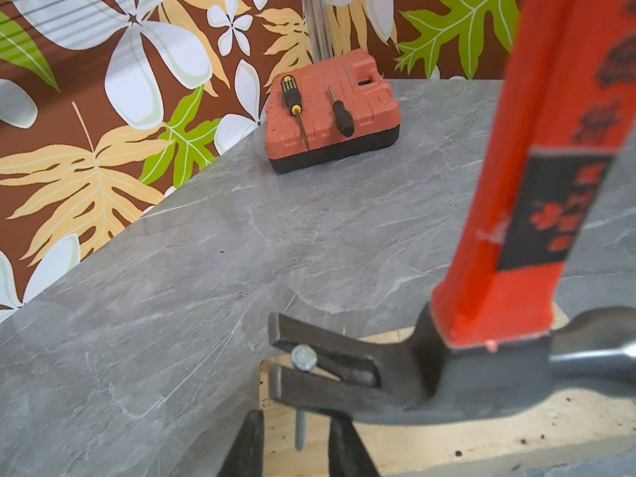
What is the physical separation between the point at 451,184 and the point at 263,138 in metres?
0.351

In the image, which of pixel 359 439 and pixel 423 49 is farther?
pixel 423 49

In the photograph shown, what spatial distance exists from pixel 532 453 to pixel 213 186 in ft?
1.565

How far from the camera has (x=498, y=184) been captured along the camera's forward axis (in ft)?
0.172

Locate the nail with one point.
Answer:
(299, 426)

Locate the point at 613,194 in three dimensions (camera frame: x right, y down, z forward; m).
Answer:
(0.274, -0.038, 0.322)

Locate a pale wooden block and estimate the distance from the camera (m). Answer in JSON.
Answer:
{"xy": [455, 441], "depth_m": 0.176}

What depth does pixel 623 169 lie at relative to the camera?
342 millimetres

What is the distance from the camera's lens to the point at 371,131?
1.461 feet

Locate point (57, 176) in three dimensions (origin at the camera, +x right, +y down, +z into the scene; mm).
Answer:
(-364, -81, 418)

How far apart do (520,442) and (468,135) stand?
0.366 m

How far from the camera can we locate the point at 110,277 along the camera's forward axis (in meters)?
0.404

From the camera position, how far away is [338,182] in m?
0.436

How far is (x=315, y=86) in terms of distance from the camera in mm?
542

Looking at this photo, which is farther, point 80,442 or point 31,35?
point 31,35

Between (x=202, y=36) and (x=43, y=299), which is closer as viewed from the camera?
(x=43, y=299)

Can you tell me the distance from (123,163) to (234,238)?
243mm

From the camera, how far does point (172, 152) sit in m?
0.541

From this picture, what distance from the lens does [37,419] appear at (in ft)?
0.908
